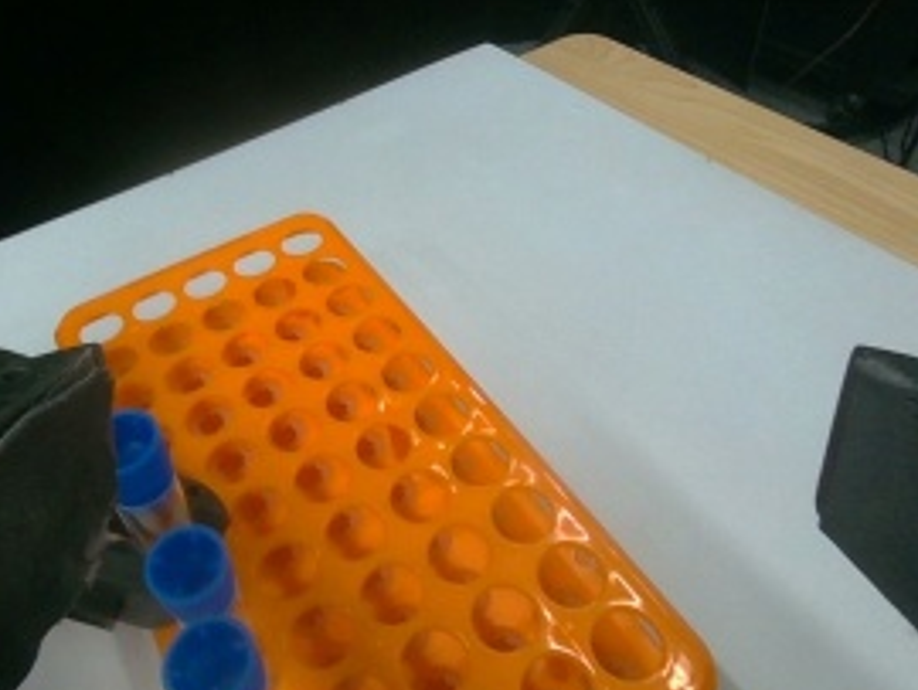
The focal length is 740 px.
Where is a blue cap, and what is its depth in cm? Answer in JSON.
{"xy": [188, 559], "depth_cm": 14.6}
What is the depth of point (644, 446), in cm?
28.9
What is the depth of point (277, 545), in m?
0.220
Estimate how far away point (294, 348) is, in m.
0.276
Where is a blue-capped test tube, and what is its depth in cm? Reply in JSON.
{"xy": [147, 484], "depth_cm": 16.2}
